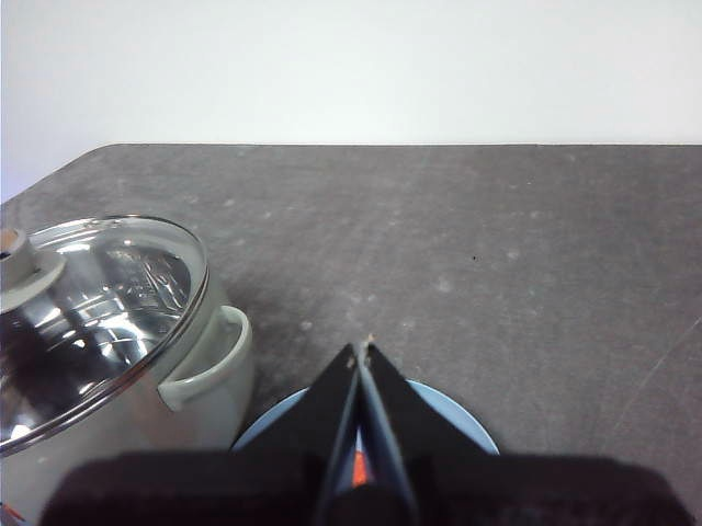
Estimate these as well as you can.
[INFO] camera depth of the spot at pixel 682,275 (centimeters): 47
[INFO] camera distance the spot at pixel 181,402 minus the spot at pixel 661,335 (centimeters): -12
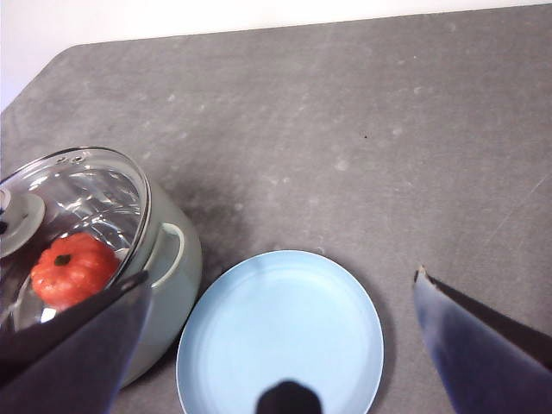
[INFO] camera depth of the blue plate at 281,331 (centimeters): 39
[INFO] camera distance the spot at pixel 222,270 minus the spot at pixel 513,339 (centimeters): 37
